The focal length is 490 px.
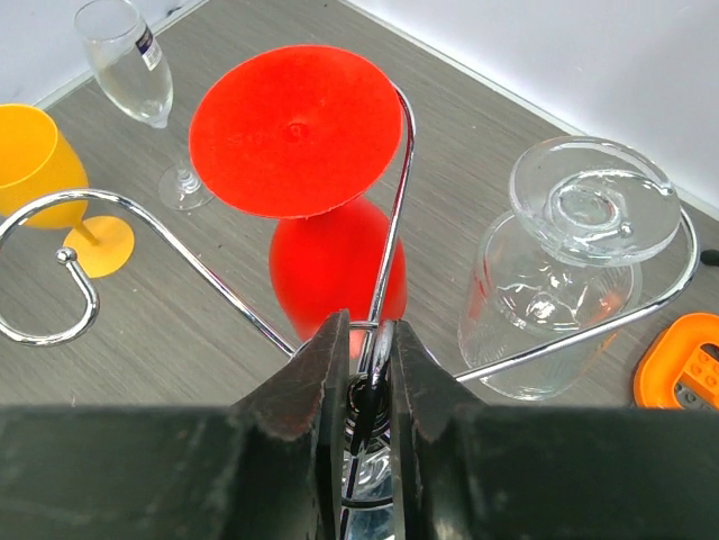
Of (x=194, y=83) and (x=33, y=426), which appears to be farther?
(x=194, y=83)

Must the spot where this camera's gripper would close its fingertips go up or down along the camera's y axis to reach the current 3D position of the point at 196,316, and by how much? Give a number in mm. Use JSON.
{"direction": "down", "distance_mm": 30}

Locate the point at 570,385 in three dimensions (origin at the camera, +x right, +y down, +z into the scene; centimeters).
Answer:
(20.8, 11.4, 47.0)

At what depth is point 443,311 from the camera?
1.666ft

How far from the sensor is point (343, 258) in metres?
0.224

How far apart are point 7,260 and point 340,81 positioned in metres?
0.509

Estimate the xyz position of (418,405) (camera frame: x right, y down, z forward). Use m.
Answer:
(0.010, 0.023, 0.081)

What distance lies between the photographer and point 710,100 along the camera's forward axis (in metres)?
0.501

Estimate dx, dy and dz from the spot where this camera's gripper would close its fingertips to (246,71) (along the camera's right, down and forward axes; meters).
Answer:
(-0.044, -0.089, 0.029)

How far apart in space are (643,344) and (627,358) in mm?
25

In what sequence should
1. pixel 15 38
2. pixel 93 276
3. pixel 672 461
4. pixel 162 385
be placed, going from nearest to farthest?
pixel 672 461
pixel 162 385
pixel 93 276
pixel 15 38

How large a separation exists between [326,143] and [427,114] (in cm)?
49.5

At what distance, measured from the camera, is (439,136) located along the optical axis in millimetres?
609

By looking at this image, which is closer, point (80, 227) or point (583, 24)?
point (80, 227)

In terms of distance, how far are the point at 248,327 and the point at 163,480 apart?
0.477 metres

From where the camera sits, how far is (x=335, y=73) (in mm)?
174

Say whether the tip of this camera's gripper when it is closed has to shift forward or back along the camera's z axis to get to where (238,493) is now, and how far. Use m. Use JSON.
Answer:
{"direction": "back", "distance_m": 0.109}

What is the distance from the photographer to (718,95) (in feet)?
1.619

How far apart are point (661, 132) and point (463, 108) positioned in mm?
239

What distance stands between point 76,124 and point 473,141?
49.0cm

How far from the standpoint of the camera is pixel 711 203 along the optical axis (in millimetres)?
578

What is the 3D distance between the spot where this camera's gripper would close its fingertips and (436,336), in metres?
0.358

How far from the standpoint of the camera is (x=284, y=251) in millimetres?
226

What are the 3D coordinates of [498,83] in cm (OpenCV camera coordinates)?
(18.9, -25.3, 65.2)

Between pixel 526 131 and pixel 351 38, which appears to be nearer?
pixel 526 131

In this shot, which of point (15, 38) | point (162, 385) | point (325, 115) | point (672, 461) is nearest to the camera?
point (672, 461)

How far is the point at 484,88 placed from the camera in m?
0.646
